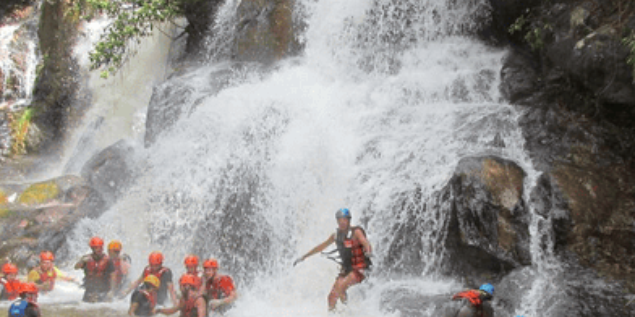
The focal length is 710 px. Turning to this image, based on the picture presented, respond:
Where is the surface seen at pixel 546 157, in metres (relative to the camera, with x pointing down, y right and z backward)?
(-0.01, 3.06, -9.41)

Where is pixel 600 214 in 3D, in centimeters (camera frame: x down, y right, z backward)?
(67, 344, -861)

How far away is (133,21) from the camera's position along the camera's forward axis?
1739cm

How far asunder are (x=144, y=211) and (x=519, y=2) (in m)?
7.32

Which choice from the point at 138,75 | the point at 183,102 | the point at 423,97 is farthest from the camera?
the point at 138,75

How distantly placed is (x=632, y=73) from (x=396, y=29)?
572cm

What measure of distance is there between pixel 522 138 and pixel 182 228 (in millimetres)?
5430

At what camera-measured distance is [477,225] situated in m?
8.68

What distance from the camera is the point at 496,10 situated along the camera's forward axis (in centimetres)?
1290

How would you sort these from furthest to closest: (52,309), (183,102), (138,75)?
(138,75) → (183,102) → (52,309)

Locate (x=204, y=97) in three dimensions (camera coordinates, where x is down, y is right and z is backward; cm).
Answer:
(-119, -217, -1379)

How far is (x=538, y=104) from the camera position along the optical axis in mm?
10639

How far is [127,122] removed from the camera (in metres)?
17.9

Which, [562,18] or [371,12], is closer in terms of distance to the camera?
[562,18]

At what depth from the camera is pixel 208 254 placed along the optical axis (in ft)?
35.1

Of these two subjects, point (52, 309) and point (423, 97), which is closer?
point (52, 309)

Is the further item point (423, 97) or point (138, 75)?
point (138, 75)

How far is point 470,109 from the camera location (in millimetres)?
11060

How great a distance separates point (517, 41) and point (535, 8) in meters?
1.08

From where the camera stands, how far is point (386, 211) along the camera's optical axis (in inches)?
382

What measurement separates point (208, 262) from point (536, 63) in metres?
6.36

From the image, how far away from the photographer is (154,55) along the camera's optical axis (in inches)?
778

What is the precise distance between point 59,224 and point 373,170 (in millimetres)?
5774
